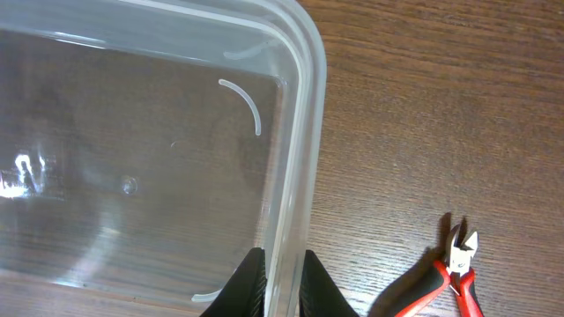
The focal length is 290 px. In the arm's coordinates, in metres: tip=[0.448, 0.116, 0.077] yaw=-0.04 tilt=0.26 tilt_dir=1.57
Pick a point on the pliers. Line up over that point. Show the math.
Pliers: at (451, 272)
Where the gripper would land: (281, 190)
Error right in the image ≈ 0.109 m
Error up in the image ≈ -0.052 m
Image right, in the arm's axes = (cos(yaw), sin(yaw)) = (cos(-0.04), sin(-0.04)) = (0.999, -0.040)
Image up, in the arm's axes = (-sin(yaw), cos(yaw)) = (0.040, 0.999)
Move = error right * image right + error up * image up = 0.109 * (0.999, -0.040) + (-0.052) * (0.040, 0.999) = (0.107, -0.056) m
Target = tip + move = (0.448, 0.116) + (0.107, -0.056) = (0.555, 0.060) m
Length of the move = sqrt(0.107^2 + (-0.056)^2) = 0.121 m
Lined up before the move (within 0.02 m)? 0.121 >= 0.02, so no
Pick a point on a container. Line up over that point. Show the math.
Container: at (163, 91)
Where the gripper would land: (281, 190)
Error right in the image ≈ -0.069 m
Error up in the image ≈ 0.060 m
Image right, in the arm's axes = (cos(yaw), sin(yaw)) = (cos(-0.04), sin(-0.04)) = (0.999, -0.040)
Image up, in the arm's axes = (-sin(yaw), cos(yaw)) = (0.040, 0.999)
Move = error right * image right + error up * image up = -0.069 * (0.999, -0.040) + 0.060 * (0.040, 0.999) = (-0.067, 0.063) m
Target = tip + move = (0.448, 0.116) + (-0.067, 0.063) = (0.381, 0.179) m
Length of the move = sqrt((-0.067)^2 + 0.063^2) = 0.092 m
Lined up before the move (within 0.02 m)? 0.092 >= 0.02, so no
